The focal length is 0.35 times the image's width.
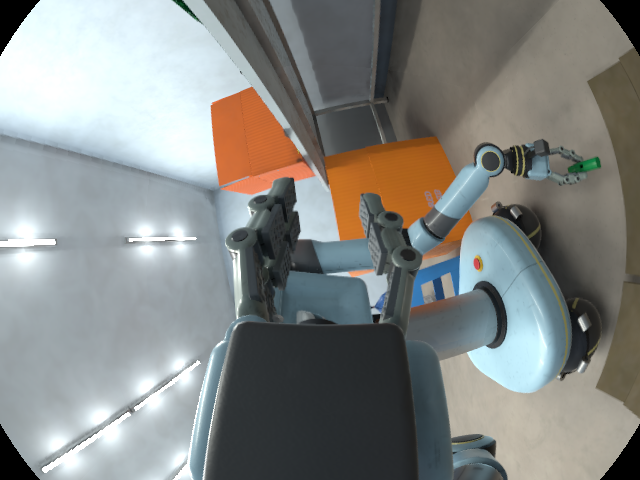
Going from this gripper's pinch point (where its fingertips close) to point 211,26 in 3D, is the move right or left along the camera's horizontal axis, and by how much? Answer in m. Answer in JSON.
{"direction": "left", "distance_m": 0.197}

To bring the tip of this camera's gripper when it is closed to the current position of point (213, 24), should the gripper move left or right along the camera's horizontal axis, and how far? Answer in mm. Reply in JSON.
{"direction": "left", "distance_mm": 193}

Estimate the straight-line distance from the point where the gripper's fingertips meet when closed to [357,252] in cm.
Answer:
41.7

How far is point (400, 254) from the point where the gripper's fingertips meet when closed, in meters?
0.062

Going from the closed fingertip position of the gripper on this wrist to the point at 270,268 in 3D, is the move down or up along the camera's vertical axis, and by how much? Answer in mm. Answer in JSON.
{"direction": "down", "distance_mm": 34}

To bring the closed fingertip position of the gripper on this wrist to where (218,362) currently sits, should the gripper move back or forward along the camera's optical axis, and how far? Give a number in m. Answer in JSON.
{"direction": "back", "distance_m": 0.095}

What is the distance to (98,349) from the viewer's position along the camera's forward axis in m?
1.058

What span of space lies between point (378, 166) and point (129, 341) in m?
2.567

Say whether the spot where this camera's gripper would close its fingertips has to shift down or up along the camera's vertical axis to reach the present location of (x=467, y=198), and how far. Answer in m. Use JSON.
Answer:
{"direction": "up", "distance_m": 0.068}

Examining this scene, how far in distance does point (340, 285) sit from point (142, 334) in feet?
7.660

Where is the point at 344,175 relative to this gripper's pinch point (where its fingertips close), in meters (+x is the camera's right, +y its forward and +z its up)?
(0.119, 0.954, 0.310)

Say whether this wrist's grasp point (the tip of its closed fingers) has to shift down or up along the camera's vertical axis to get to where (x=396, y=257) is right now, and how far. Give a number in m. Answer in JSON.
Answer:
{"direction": "down", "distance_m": 0.027}

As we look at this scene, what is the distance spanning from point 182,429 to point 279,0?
3.796 m

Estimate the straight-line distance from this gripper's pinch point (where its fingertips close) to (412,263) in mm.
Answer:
69

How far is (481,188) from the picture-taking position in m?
0.363

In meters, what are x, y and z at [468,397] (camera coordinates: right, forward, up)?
(0.988, 0.980, -1.048)

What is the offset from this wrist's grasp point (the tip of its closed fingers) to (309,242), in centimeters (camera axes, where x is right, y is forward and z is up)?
(-3.3, 44.5, -2.5)

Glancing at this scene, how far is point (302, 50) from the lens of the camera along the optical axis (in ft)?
3.606

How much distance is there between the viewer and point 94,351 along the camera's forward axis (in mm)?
1009

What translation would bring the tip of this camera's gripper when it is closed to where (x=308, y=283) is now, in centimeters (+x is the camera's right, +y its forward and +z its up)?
(-3.2, 35.6, -11.8)
